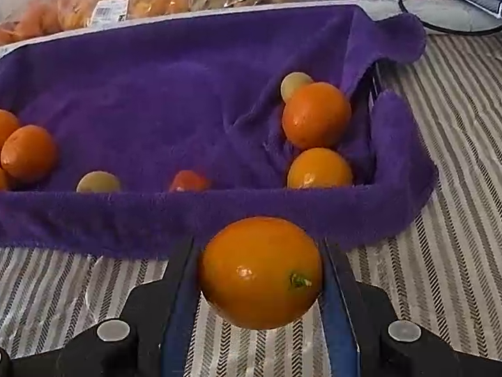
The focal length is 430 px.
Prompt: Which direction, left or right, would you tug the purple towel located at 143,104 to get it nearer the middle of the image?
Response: right

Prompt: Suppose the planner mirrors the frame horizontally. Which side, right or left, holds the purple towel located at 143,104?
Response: right

